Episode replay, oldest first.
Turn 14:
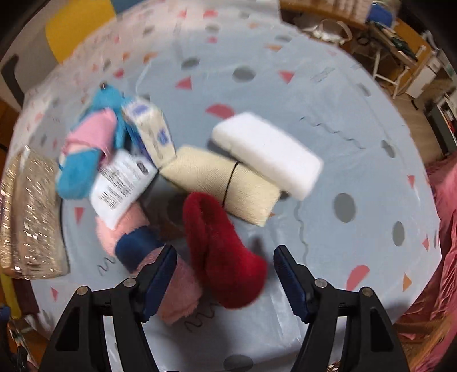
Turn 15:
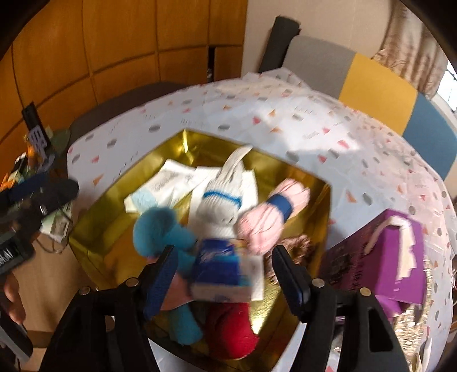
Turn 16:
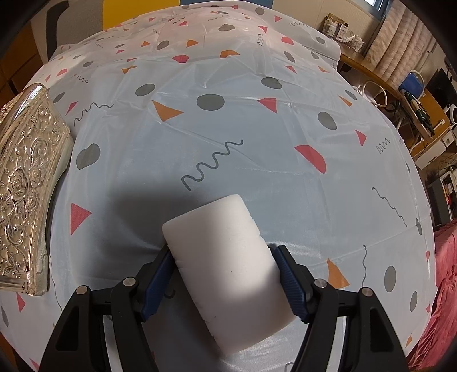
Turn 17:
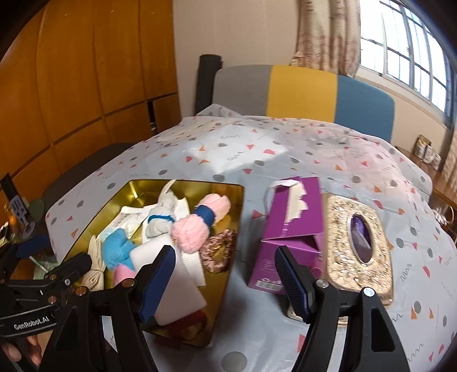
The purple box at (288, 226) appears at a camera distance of 15.0 cm.
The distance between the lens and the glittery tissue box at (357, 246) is 15.3 cm.
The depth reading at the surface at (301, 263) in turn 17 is 15.6 cm.
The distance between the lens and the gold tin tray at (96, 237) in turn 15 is 20.6 cm.
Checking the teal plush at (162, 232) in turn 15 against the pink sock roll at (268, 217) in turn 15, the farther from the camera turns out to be the pink sock roll.
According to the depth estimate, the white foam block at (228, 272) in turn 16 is 9.0 cm from the camera.
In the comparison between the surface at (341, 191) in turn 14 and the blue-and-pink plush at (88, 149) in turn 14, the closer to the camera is the blue-and-pink plush at (88, 149) in turn 14.
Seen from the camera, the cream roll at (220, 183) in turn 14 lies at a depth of 14.2 cm.
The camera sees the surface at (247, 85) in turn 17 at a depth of 86.3 cm.
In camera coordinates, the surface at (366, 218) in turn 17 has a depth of 18.5 cm.
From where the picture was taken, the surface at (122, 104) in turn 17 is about 88.9 cm away.
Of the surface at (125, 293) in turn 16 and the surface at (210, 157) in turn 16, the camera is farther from the surface at (210, 157) in turn 16.
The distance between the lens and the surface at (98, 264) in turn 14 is 15.8 cm.
